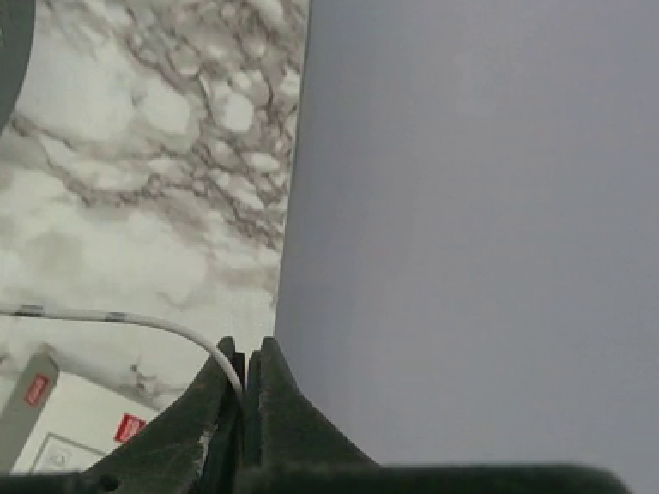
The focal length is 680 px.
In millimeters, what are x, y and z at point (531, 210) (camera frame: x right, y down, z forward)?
(96, -18, 331)

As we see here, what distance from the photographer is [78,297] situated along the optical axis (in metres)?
0.31

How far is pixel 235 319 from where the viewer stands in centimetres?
37.2

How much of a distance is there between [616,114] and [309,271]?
0.615 feet

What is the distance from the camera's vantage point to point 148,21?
0.33m

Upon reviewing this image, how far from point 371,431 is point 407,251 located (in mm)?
103

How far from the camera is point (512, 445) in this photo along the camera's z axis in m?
0.32

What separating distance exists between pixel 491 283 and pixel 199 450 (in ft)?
0.91

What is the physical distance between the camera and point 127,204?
0.32 m

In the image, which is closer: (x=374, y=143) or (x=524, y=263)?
(x=524, y=263)

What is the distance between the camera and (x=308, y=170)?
415 millimetres

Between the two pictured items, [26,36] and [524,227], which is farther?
[524,227]

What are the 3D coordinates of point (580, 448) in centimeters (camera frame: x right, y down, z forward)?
(11.1, 8.9, 30.2)

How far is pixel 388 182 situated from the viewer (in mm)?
393

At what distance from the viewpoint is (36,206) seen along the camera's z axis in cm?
29.1

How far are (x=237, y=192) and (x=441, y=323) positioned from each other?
130 mm

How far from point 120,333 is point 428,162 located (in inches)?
7.36

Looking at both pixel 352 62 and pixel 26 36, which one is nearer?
pixel 26 36

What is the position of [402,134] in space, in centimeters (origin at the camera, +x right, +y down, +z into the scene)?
(4.1, -6.4, 39.0)

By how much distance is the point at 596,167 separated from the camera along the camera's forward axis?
0.31 metres

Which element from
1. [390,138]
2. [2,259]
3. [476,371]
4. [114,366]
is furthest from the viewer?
[390,138]

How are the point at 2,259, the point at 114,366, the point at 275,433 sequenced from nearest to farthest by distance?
the point at 275,433, the point at 2,259, the point at 114,366
